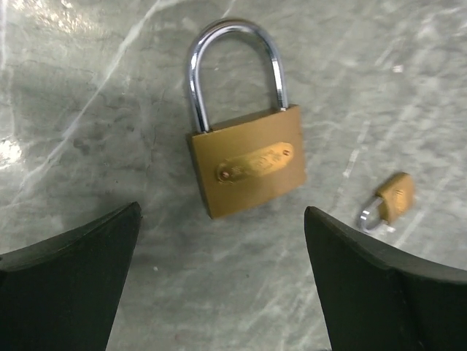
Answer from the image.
What's the real length of the larger brass padlock at (249,159), longest dimension?
about 4.0 inches
I want the one farther from the camera, the steel shackle at (216,29) or the smaller padlock at (395,197).
the smaller padlock
